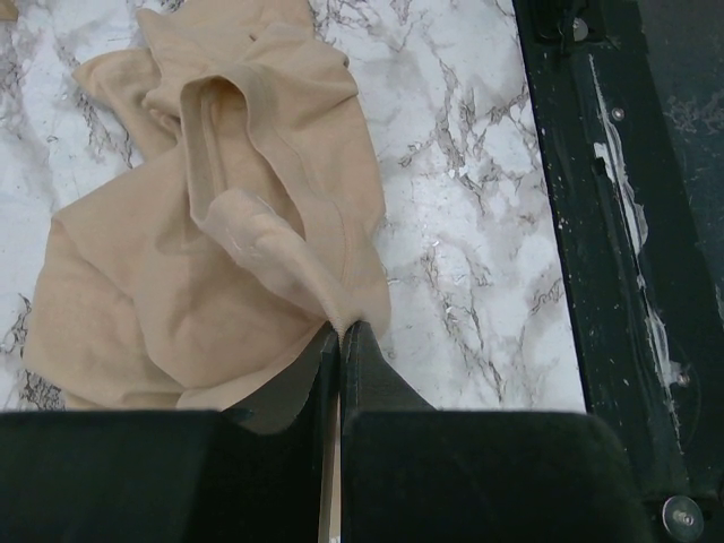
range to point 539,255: 36.7 cm.
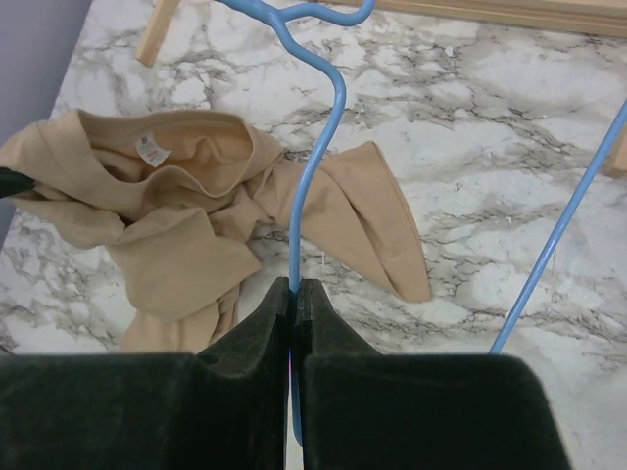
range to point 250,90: 49.7 cm.
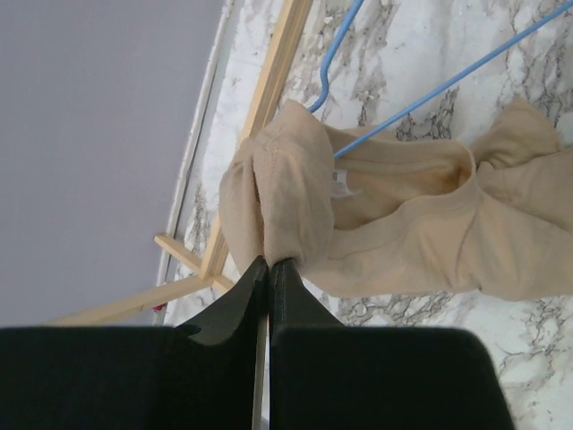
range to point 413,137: 41.2 cm.
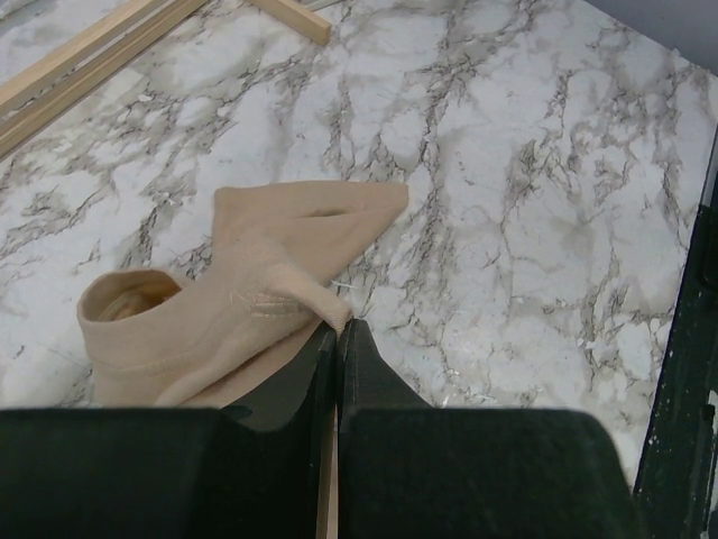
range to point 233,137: 42.1 cm.
